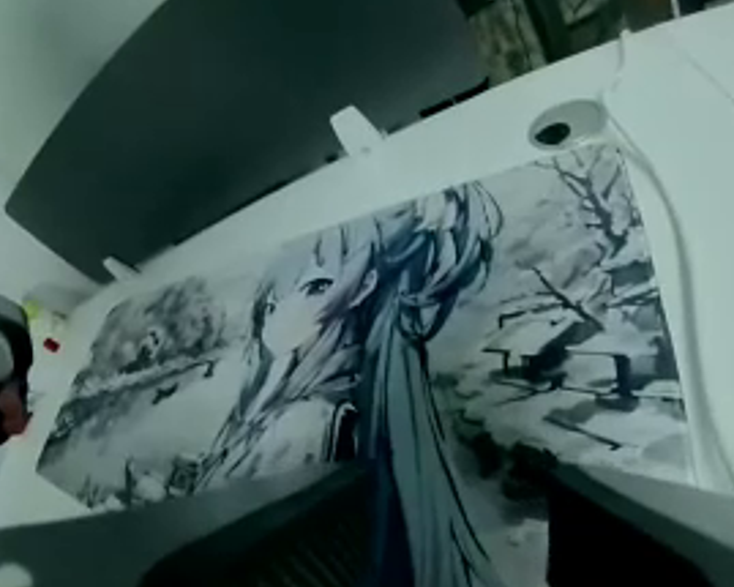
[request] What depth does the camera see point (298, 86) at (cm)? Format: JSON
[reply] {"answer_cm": 40.5}
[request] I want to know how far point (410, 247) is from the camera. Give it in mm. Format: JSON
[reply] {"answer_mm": 311}
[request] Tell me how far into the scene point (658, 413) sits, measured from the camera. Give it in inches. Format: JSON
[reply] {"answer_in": 5.7}
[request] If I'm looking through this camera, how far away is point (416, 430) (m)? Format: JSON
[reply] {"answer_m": 0.220}
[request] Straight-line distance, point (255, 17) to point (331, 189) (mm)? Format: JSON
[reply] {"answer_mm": 191}
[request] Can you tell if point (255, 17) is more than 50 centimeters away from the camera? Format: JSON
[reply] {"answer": false}
